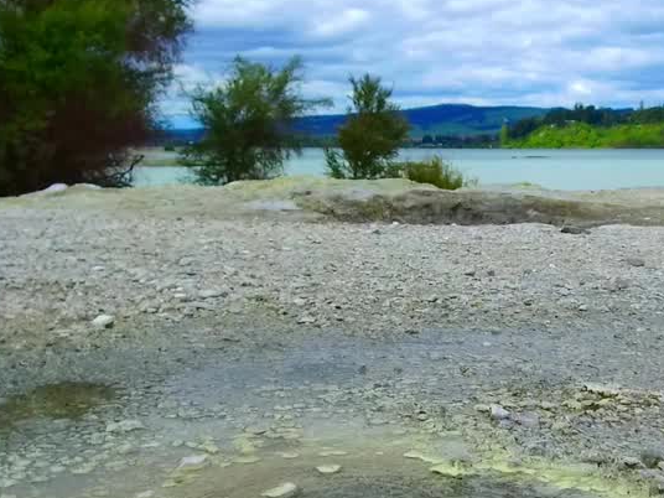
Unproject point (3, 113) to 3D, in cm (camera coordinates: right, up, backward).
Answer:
(-584, 241, -2165)

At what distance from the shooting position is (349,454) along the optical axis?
4.99 m

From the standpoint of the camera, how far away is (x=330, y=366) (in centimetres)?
655

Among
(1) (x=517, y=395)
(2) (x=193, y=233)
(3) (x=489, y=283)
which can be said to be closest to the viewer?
(1) (x=517, y=395)

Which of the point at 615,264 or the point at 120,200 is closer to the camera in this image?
the point at 615,264

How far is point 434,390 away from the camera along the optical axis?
5.96 meters

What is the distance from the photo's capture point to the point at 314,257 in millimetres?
10183

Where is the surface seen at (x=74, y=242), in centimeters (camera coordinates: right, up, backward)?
(-229, 5, -1073)

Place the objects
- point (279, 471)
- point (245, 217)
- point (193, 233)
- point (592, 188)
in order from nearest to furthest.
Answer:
point (279, 471) → point (193, 233) → point (245, 217) → point (592, 188)

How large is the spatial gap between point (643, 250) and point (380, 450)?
6444 mm

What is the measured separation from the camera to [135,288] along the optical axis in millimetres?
8629

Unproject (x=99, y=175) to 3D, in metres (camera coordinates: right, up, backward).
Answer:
(-4.55, 1.44, -23.63)

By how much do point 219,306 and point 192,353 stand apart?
3.99 feet

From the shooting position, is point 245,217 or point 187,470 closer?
point 187,470

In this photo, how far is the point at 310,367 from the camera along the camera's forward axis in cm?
652

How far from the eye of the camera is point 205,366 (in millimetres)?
6587

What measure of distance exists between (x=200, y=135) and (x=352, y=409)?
23.0 metres

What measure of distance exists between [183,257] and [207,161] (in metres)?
18.6

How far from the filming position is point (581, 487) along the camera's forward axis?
450 cm

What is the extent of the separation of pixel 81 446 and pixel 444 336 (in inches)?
108

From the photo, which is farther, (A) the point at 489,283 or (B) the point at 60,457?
(A) the point at 489,283

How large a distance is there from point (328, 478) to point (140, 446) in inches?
38.3

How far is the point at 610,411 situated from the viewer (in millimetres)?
5527
